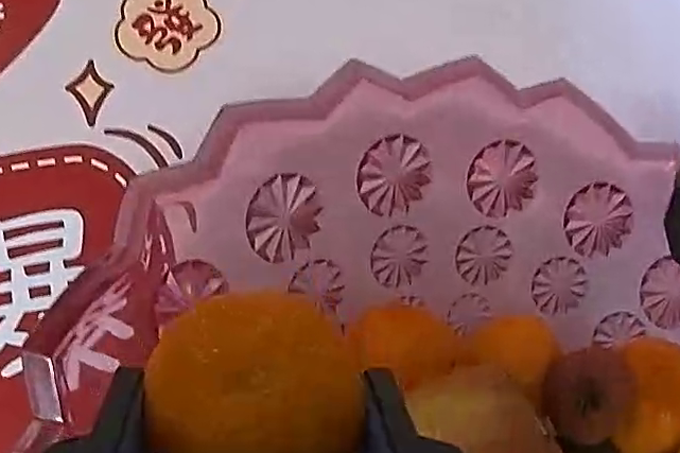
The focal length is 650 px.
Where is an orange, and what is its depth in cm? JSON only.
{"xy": [256, 393], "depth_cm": 9.8}
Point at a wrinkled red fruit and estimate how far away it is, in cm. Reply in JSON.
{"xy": [586, 393], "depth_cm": 17.6}
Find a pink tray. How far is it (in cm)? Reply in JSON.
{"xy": [456, 191], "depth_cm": 22.2}
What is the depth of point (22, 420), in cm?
21.2
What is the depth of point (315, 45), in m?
0.296
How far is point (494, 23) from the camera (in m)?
0.318
